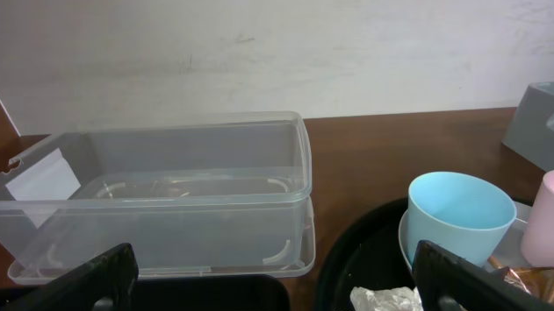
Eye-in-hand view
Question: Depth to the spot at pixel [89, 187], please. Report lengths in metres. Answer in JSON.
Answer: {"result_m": 0.410}

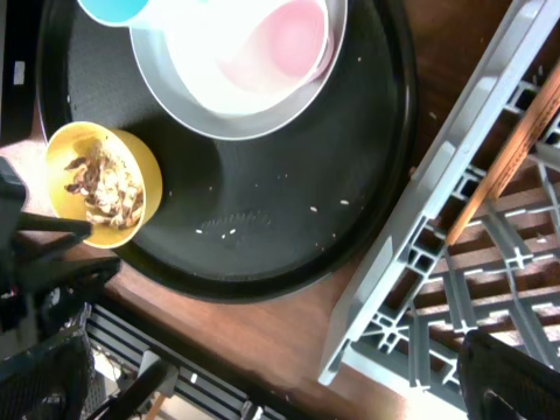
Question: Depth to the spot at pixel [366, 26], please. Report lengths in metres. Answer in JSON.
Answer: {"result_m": 0.284}

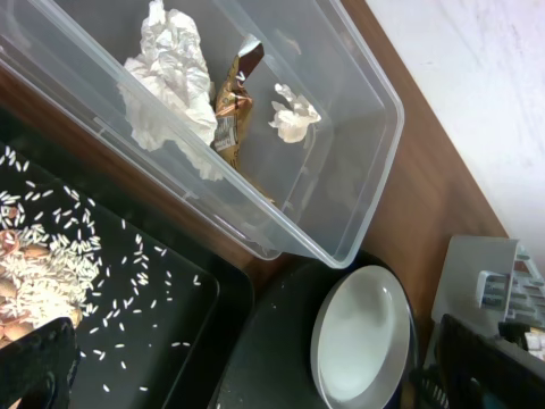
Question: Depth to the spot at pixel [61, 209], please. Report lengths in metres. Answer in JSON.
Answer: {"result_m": 0.253}

